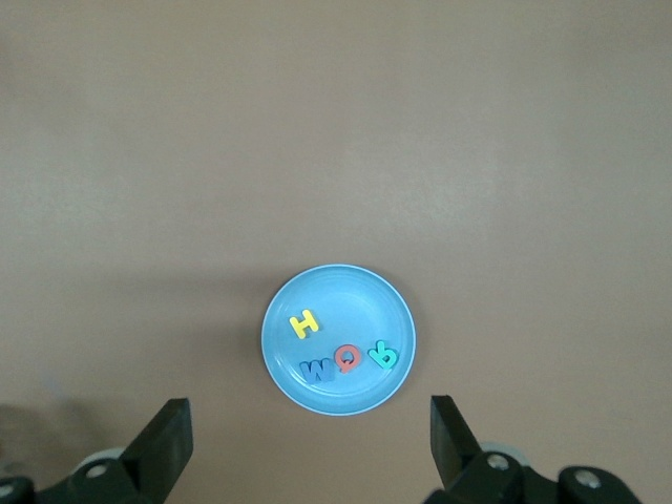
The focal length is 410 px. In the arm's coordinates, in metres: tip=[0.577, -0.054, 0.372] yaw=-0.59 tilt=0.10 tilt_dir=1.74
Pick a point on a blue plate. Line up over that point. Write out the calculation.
Blue plate: at (339, 330)
Going straight down, the gripper lands at: (346, 286)
Error right in the image ≈ -0.010 m
Error up in the image ≈ -0.059 m
Image right, in the arm's axes = (cos(yaw), sin(yaw)) = (cos(-0.59), sin(-0.59)) = (0.831, -0.556)
Image up, in the arm's axes = (-sin(yaw), cos(yaw)) = (0.556, 0.831)
Move = error right * image right + error up * image up = -0.010 * (0.831, -0.556) + (-0.059) * (0.556, 0.831) = (-0.041, -0.043) m
Target = tip + move = (0.577, -0.054) + (-0.041, -0.043) = (0.536, -0.097) m
Distance to move = sqrt((-0.041)^2 + (-0.043)^2) = 0.059 m
Lined up before moving (within 0.02 m)? 0.059 >= 0.02, so no
